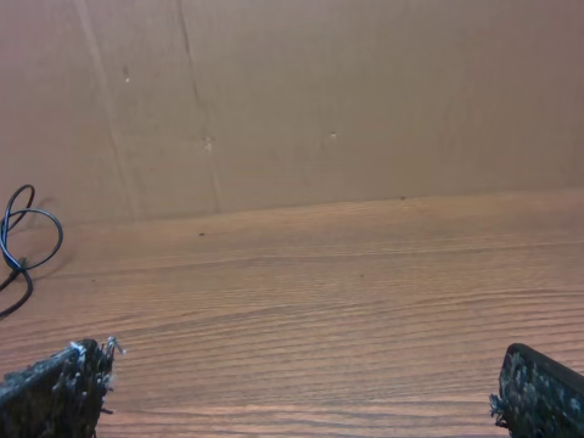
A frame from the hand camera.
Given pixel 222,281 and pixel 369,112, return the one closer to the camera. Pixel 222,281
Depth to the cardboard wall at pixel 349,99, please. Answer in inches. 22.3 inches
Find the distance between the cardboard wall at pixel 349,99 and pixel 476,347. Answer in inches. 14.9 inches
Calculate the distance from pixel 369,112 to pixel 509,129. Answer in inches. 8.3 inches
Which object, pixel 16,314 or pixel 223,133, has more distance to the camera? Pixel 223,133
